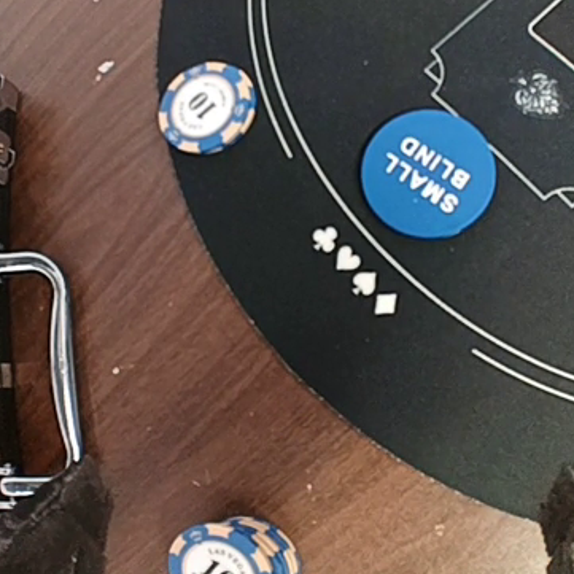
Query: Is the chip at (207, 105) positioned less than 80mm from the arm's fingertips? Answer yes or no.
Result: No.
